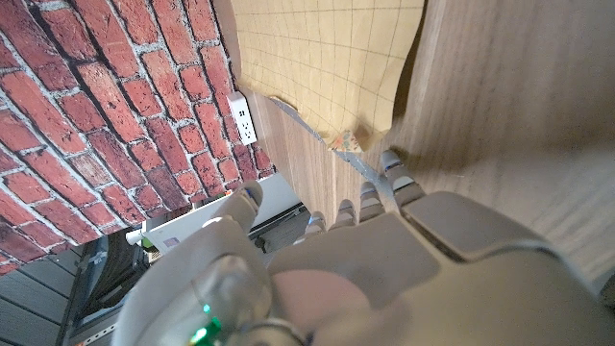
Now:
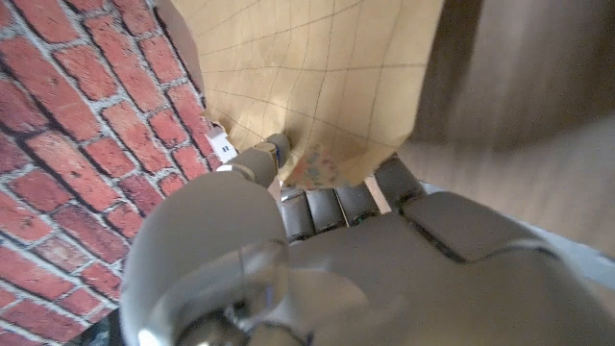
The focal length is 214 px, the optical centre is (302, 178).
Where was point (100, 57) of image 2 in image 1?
[148, 5]
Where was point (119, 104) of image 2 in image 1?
[157, 51]
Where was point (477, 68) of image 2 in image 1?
[408, 108]
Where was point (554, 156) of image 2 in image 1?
[438, 172]
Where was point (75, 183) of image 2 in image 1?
[110, 112]
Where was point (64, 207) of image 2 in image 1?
[98, 131]
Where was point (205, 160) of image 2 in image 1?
[221, 119]
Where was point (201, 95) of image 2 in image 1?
[229, 59]
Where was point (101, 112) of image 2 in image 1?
[141, 56]
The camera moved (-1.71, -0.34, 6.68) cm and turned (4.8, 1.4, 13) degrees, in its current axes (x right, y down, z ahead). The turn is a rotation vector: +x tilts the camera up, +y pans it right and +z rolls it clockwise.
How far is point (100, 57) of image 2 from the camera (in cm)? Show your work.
Match in image 1: (148, 5)
Lens distortion: small, but non-square pixels can throw off triangulation
Depth ~ 45.2 cm
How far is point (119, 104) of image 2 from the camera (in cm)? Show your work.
Match in image 1: (157, 51)
Lens distortion: small, but non-square pixels can throw off triangulation
Depth ~ 49.2 cm
